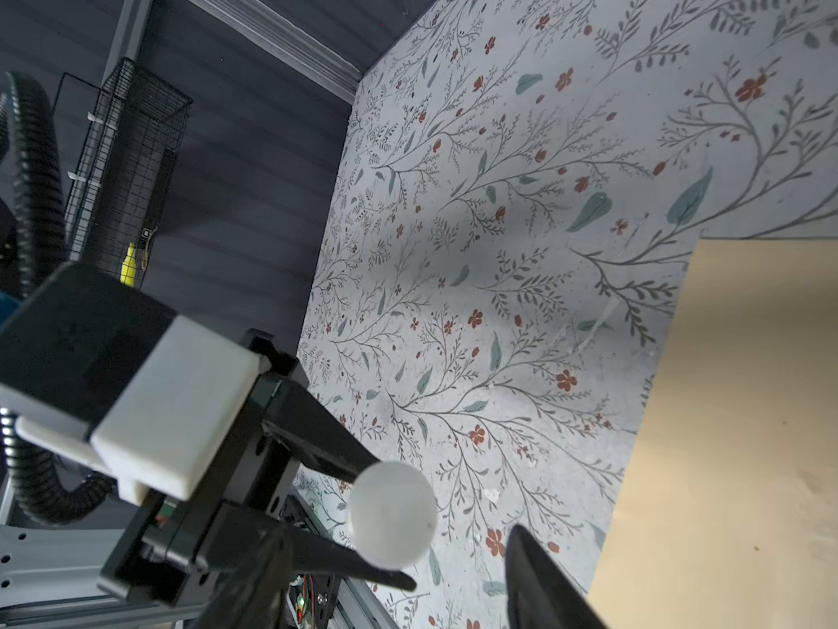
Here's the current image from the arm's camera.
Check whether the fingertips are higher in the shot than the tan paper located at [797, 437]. No.
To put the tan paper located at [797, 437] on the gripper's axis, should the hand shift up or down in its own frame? Down.
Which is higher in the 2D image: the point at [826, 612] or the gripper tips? The gripper tips.
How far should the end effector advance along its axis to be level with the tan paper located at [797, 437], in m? Around 0.062 m.
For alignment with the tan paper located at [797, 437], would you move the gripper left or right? Right.
